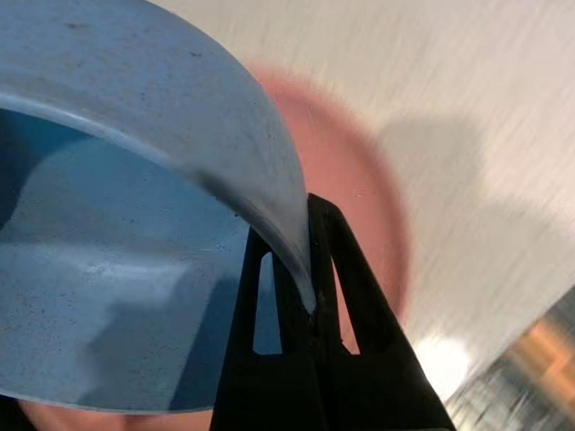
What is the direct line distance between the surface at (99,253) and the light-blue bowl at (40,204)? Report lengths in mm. around 27 mm
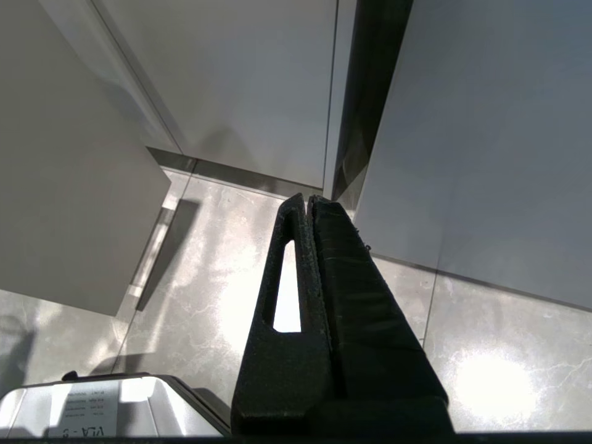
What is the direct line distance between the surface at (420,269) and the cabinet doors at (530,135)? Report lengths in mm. around 463 mm
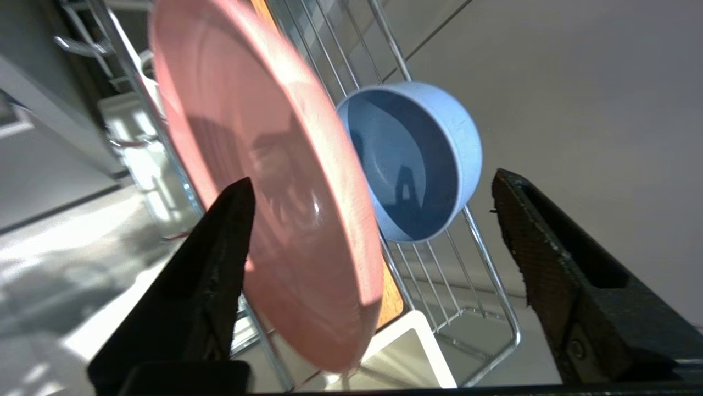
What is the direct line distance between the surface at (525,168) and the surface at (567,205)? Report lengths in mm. around 51 mm
